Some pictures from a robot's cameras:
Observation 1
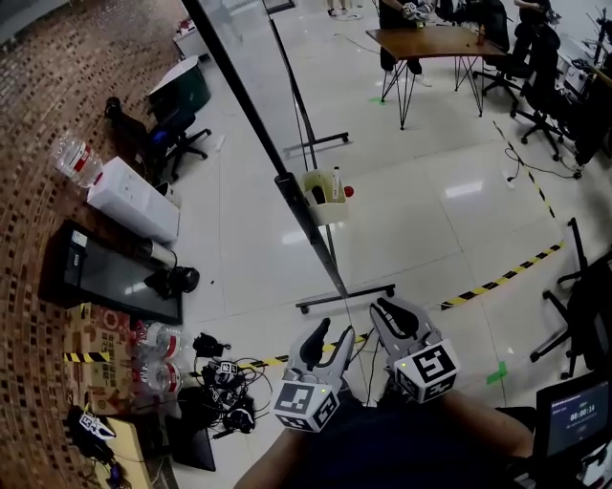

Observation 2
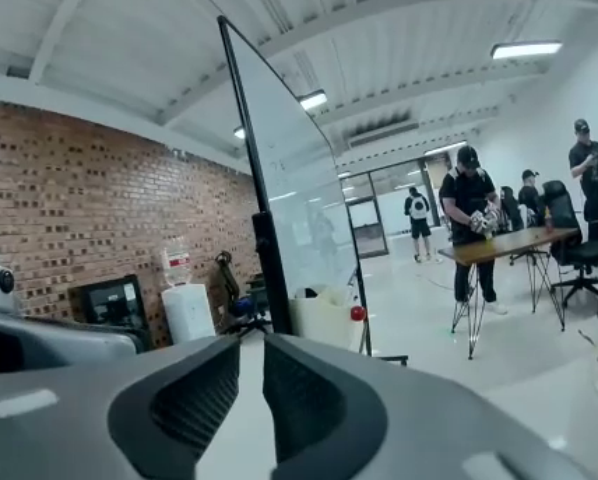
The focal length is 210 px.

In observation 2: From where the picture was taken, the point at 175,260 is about 143 centimeters away.
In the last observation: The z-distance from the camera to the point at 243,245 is 267 centimeters.
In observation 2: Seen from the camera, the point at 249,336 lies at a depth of 193 centimeters.
